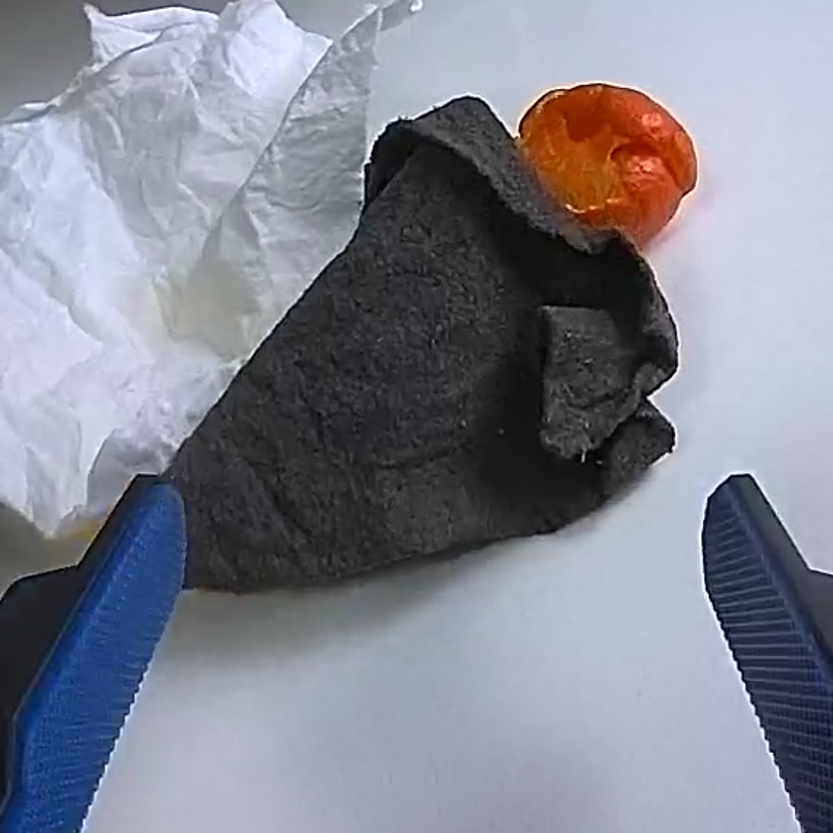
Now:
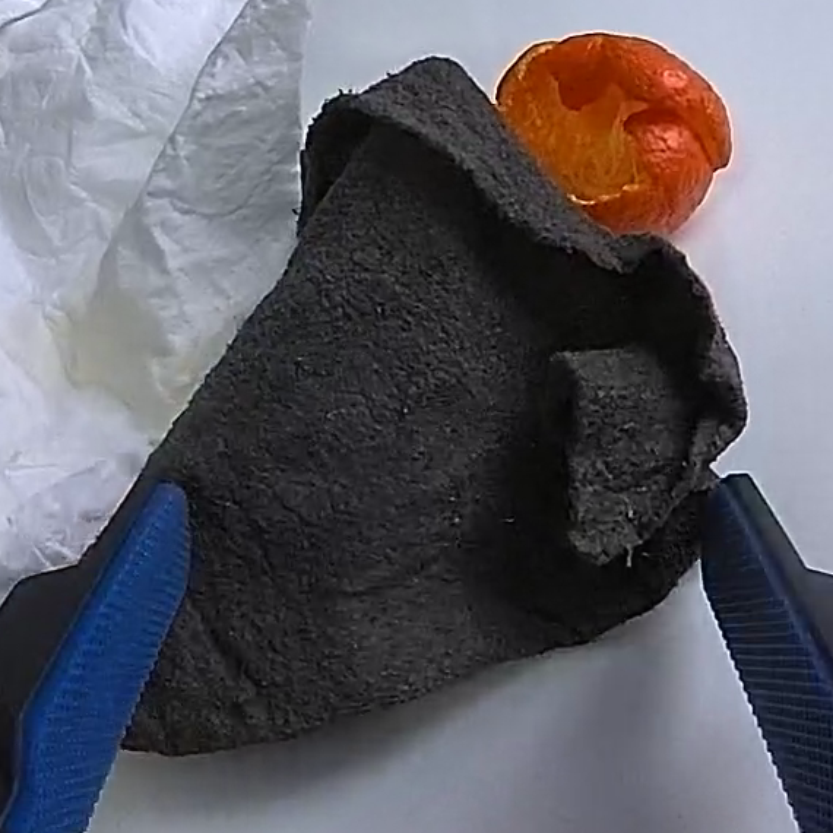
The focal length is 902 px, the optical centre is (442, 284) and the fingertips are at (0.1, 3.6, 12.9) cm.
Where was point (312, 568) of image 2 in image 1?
[356, 446]
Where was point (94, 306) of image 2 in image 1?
[196, 275]
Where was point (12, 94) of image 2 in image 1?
[131, 109]
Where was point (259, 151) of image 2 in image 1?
[334, 160]
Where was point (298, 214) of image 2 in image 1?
[362, 205]
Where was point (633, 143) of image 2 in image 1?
[617, 168]
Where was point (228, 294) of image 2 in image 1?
[305, 269]
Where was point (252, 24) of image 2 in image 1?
[332, 65]
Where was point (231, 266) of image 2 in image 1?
[308, 248]
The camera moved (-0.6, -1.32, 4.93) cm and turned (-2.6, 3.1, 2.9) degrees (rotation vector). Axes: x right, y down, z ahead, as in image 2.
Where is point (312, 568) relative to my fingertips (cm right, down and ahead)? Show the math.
In image 1: (356, 446)
Lens distortion: small
Without the rotation = (356, 446) rotated by (2.6, -3.1, -2.9) degrees = (315, 410)
Disparity in y = 410 - 568 = -158 px
Pixels from centre = 410 - 284 = 126 px
Depth = (focal length × move down - pixels from centre × move ahead) / disparity = (902 × (-1.32) - 126 × 4.93) / (-158) = (-1190.64 - 621.18) / (-158) = -1811.82 / (-158) = 11.5 cm
Right of the camera ≈ -1.7 cm
Down from the camera ≈ 3.8 cm
Offset = (right, down, depth) - fingertips = (-1.7, 3.8, 11.5) - (0.1, 3.6, 12.9) = (-1.8, 0.2, -1.4) cm
Would the fingertips close on that exact spot? yes
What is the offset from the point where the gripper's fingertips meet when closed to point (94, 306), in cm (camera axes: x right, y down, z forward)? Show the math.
In image 1: (196, 275)
Lens distortion: large, but it mostly cancels out here
Without the rotation = (196, 275) rotated by (2.6, -3.1, -2.9) degrees = (141, 247)
Disparity in y = 247 - 306 = -59 px
Pixels from centre = 247 - 284 = -37 px
Depth = (focal length × move down - pixels from centre × move ahead) / disparity = (902 × (-1.32) - (-37) × 4.93) / (-59) = (-1190.64 - (-182.41)) / (-59) = -1008.23 / (-59) = 17.1 cm
Right of the camera ≈ -7.0 cm
Down from the camera ≈ 0.4 cm
Offset = (right, down, depth) - fingertips = (-7.0, 0.4, 17.1) - (0.1, 3.6, 12.9) = (-7.1, -3.2, 4.2) cm
Would the fingertips close on that exact spot? no
